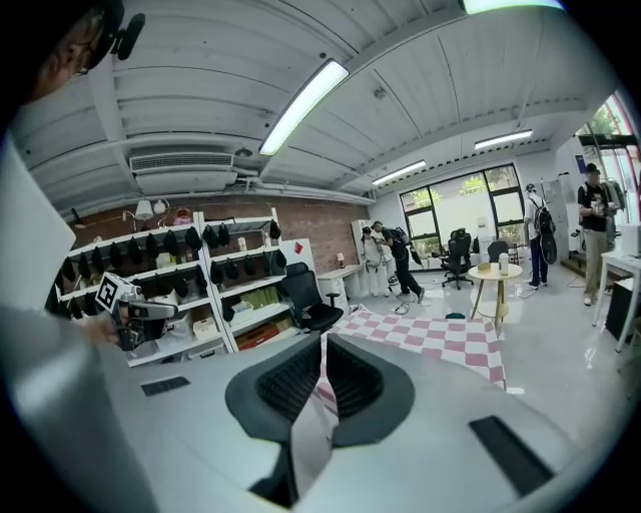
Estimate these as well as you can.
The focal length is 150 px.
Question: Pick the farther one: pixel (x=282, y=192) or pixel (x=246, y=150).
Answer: pixel (x=282, y=192)

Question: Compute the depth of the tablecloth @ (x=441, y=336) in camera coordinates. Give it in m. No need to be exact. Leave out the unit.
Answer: 0.6

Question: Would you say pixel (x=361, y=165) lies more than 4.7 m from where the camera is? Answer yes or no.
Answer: no

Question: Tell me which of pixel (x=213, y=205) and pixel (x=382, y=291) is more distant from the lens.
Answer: pixel (x=382, y=291)

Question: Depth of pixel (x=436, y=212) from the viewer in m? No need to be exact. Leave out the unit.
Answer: 4.2

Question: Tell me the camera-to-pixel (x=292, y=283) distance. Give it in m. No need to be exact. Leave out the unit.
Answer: 2.2

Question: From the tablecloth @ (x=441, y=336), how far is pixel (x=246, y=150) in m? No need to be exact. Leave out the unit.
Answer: 2.4

